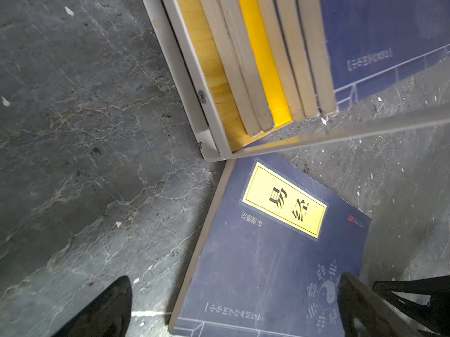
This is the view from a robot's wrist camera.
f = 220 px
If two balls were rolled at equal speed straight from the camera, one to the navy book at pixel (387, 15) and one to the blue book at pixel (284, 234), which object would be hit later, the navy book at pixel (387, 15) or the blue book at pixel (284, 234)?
the blue book
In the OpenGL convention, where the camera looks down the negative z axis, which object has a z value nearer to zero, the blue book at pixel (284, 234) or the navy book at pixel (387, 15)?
the navy book
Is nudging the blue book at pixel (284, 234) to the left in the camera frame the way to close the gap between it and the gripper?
yes
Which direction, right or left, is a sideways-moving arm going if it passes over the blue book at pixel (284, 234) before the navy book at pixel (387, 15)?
right
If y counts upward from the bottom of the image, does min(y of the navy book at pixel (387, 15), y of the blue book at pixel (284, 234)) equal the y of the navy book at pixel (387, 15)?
no
